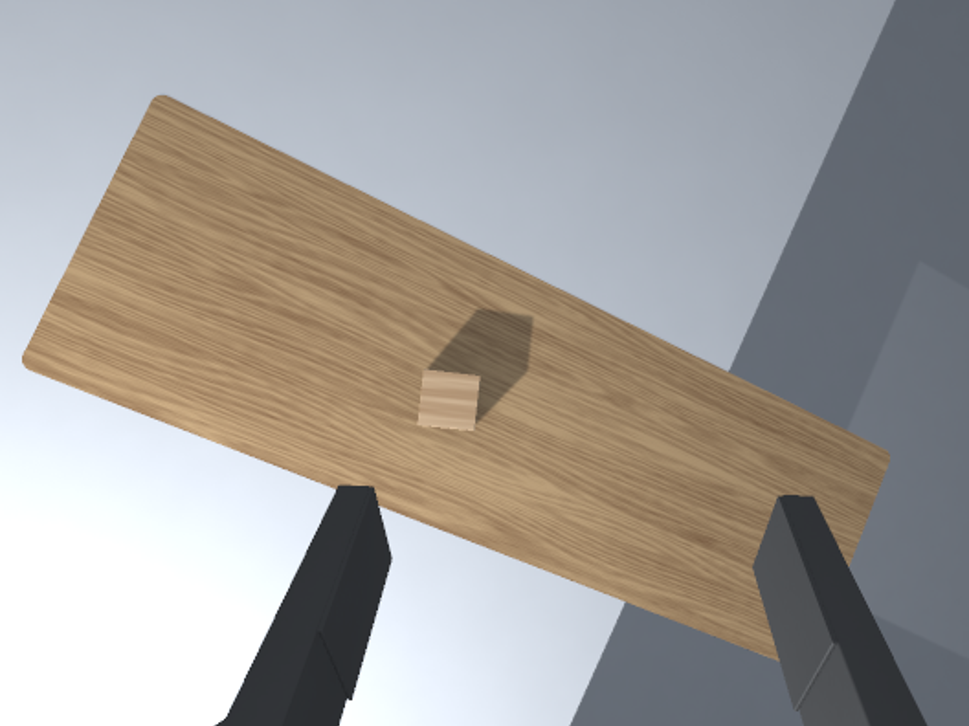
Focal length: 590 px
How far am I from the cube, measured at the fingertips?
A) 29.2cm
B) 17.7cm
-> A
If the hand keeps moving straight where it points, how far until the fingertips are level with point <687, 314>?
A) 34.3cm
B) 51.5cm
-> A
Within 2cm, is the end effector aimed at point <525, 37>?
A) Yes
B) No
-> B
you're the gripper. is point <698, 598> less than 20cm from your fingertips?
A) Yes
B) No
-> B
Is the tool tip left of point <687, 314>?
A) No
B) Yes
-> B
